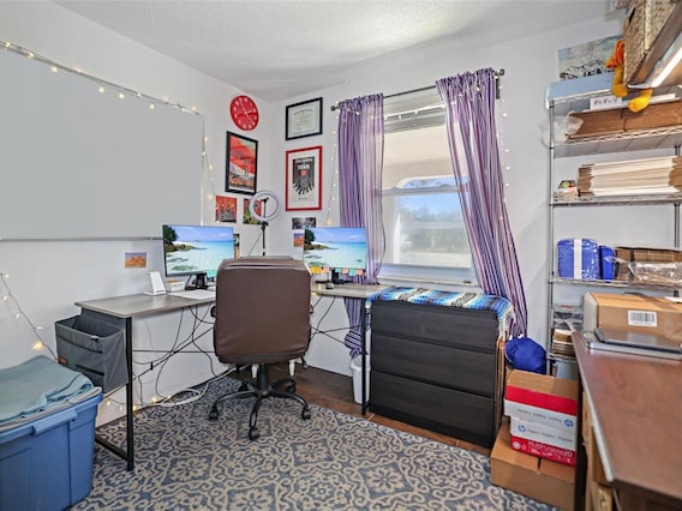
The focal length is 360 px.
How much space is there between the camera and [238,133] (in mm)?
3334

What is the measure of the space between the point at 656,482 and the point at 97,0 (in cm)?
305

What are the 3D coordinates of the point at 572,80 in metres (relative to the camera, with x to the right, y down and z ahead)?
(1.29, -0.97, 2.01)

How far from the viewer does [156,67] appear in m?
2.67

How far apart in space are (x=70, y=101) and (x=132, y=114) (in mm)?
371

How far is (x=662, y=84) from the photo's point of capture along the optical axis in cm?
171

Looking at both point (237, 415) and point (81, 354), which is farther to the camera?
point (237, 415)

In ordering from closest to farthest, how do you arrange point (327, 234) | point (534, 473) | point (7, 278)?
point (534, 473)
point (7, 278)
point (327, 234)

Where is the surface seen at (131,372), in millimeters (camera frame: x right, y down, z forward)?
(-1121, 628, 1965)

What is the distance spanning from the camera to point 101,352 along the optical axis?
6.06ft

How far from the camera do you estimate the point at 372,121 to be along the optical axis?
293 centimetres

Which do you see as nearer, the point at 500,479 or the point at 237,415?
the point at 500,479

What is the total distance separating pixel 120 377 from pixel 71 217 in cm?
104

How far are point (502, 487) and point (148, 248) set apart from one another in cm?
265

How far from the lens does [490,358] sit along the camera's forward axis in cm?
207

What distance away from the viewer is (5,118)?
1.95 m

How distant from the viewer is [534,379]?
184cm

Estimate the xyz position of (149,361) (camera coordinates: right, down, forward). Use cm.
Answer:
(-140, 78, 269)

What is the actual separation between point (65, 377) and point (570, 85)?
9.99 feet

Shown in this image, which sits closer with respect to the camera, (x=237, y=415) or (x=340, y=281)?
(x=237, y=415)

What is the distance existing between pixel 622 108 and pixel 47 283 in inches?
131

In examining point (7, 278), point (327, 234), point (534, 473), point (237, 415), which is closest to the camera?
point (534, 473)

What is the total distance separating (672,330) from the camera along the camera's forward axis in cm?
136
